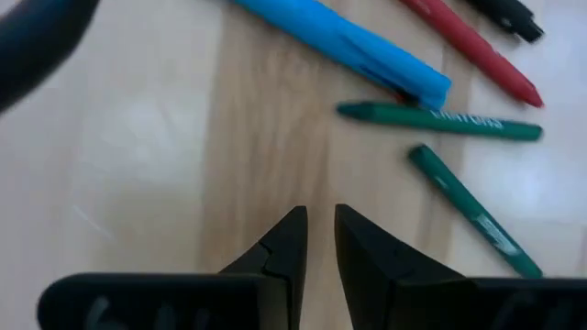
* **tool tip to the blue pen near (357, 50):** 6.2 cm
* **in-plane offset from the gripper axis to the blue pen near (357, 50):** right 1.2 cm, up 5.9 cm
